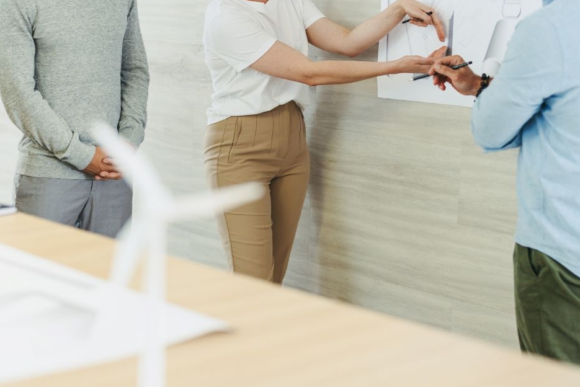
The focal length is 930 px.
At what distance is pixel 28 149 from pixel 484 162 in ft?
4.94

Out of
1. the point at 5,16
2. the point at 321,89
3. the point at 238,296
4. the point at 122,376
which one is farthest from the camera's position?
the point at 321,89

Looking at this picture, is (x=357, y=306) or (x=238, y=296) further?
(x=357, y=306)

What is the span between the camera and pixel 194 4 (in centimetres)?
384

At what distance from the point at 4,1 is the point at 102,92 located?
1.37 ft

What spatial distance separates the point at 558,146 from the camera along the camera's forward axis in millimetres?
2245

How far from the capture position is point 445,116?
3.17 metres

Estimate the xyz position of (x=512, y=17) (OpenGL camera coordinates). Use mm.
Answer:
(699, 552, -2945)

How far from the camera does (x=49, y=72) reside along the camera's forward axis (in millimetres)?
2949

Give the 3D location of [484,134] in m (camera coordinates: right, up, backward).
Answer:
(0.49, 0.15, -2.34)

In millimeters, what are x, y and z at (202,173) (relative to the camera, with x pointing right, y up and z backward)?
(-373, 86, -3952)

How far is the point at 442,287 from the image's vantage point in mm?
3285

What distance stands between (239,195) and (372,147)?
248cm

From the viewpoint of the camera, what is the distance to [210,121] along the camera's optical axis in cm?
337

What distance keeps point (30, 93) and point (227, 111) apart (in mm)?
699

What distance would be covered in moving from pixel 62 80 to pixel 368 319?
1875 millimetres

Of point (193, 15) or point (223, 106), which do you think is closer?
point (223, 106)

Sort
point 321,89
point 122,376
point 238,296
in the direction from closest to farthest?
point 122,376 → point 238,296 → point 321,89

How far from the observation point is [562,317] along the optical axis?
2.35 metres

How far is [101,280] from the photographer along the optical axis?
1.49 meters

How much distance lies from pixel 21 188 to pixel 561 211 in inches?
69.0

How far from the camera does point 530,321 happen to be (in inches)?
95.6

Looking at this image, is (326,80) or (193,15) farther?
(193,15)
